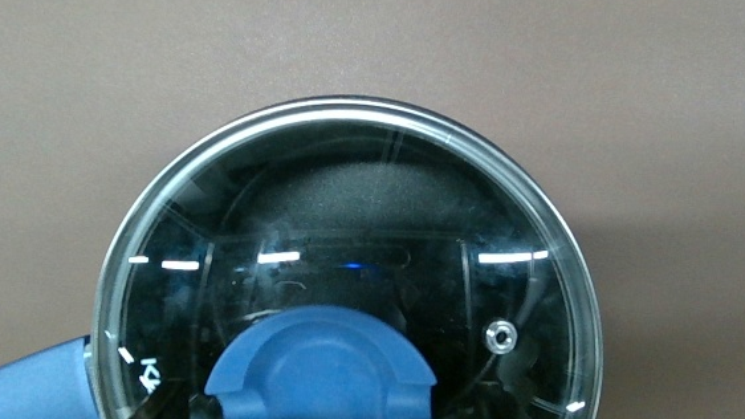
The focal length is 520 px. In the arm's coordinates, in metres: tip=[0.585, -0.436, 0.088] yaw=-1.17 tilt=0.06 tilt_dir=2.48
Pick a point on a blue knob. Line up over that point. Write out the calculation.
Blue knob: pixel (321, 394)
Where the gripper would land: (332, 394)
Error right in the image ≈ 0.002 m
Error up in the image ≈ 0.017 m
Image right, in the arm's axes = (cos(yaw), sin(yaw)) = (cos(-1.17), sin(-1.17)) = (0.390, -0.921)
Image up, in the arm's axes = (-sin(yaw), cos(yaw)) = (0.921, 0.390)
Move = error right * image right + error up * image up = 0.002 * (0.390, -0.921) + 0.017 * (0.921, 0.390) = (0.016, 0.005) m
New position = tip + move = (0.585, -0.436) + (0.016, 0.005) = (0.601, -0.431) m
Length of the move = sqrt(0.016^2 + 0.005^2) = 0.017 m
Already lined up (within 0.02 m)? 0.017 < 0.02, so yes
